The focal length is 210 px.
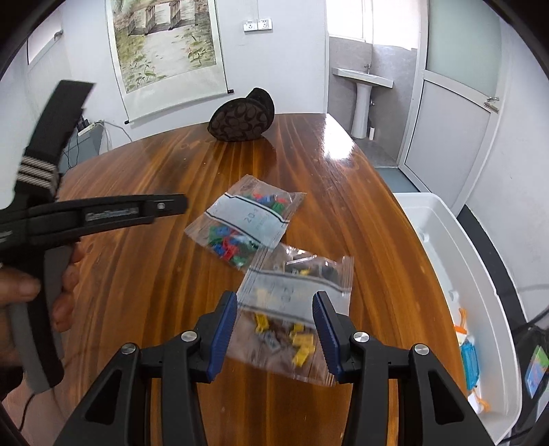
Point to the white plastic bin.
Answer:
[480, 288]

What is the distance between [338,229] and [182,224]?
18.9 cm

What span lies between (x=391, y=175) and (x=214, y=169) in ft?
5.790

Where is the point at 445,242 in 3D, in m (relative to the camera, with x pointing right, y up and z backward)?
(0.534, -0.005, -0.493)

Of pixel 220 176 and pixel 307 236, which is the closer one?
pixel 307 236

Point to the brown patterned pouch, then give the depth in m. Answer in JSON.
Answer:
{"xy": [242, 117], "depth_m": 0.327}

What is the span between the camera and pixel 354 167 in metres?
0.313

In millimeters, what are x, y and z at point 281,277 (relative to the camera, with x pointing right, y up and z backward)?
(7, -31, -179)

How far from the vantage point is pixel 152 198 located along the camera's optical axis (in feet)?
0.368

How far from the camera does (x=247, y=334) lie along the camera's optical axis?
15.6 cm

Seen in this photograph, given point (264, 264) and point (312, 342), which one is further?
point (264, 264)

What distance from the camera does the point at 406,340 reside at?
0.476ft

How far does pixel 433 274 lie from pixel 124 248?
0.380 m

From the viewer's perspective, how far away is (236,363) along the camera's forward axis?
0.147m

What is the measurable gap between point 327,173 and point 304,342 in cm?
24.5

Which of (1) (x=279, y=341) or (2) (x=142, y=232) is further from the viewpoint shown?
(2) (x=142, y=232)

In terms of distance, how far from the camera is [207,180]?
30.5cm

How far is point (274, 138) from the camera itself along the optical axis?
390 millimetres

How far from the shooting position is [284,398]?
5.02 inches
